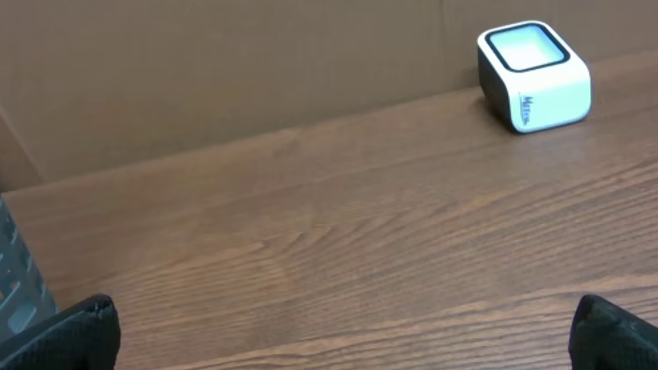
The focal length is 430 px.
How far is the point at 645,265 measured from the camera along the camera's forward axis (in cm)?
29.8

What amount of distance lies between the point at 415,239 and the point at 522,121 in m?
0.20

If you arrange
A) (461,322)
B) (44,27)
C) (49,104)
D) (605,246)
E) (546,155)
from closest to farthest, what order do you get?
(461,322) < (605,246) < (546,155) < (44,27) < (49,104)

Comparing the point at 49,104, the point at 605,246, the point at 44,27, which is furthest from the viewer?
the point at 49,104

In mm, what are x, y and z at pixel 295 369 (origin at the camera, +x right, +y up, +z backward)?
(-21, -120, -286)

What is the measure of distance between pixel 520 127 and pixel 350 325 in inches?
11.79

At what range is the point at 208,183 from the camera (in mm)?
526

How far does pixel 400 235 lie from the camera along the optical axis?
376 mm

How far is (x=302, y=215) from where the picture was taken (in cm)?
43.0

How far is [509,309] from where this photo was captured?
0.29m

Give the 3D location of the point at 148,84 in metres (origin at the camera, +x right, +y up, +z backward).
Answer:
(-0.252, 0.141, -0.599)

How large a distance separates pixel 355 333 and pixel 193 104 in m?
0.44

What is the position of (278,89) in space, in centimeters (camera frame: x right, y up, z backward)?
(-7.1, 13.6, -60.9)

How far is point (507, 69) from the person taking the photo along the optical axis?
0.46 meters

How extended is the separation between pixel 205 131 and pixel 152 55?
12.7cm

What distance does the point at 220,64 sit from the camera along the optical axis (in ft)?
1.93

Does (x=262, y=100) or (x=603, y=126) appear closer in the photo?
(x=603, y=126)

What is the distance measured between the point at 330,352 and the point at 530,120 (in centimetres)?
33.0

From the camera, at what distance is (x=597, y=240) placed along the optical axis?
32.5cm

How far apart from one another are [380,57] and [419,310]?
388mm

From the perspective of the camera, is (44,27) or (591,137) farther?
(44,27)

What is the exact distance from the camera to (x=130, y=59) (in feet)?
1.91

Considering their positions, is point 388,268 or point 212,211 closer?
point 388,268
